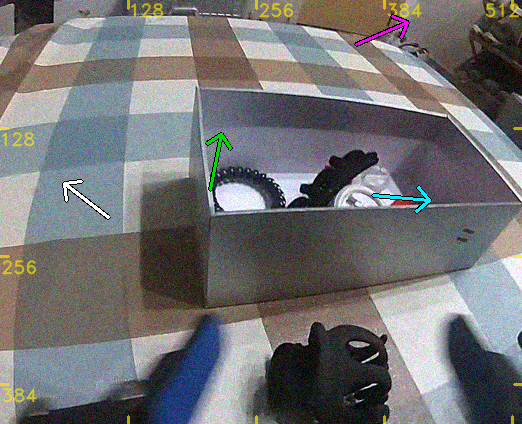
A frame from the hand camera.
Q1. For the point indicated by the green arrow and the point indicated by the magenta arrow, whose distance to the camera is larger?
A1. the point indicated by the magenta arrow

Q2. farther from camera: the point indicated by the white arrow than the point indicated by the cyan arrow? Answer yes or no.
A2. no

